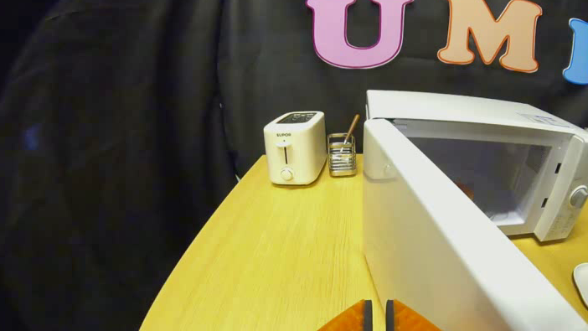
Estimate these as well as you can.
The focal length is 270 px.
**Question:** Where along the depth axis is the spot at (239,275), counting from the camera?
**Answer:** 14.9 inches

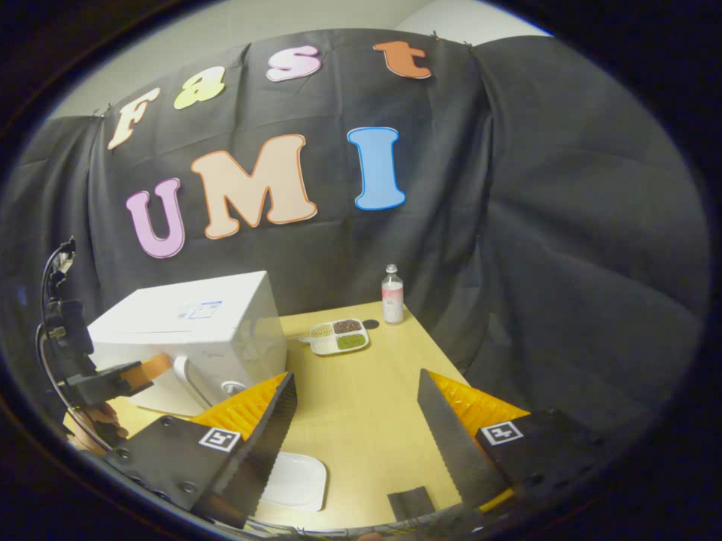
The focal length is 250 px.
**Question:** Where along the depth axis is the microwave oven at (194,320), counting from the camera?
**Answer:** 12.2 inches

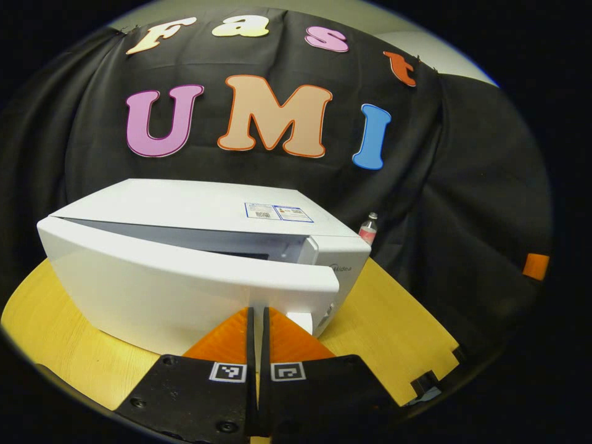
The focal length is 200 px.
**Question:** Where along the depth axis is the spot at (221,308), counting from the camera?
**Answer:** 4.9 inches

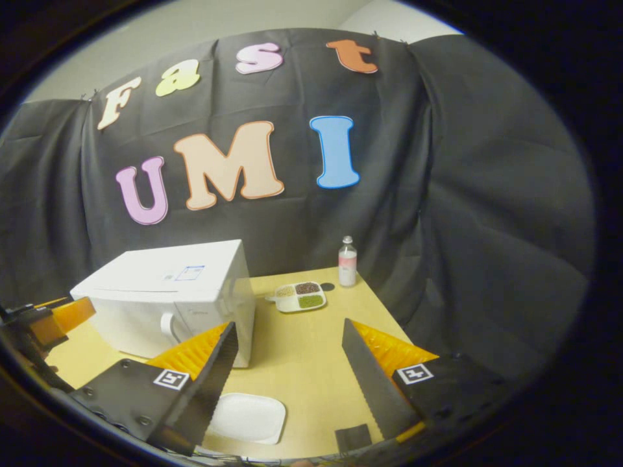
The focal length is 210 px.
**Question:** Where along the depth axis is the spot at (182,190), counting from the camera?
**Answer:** 24.9 inches

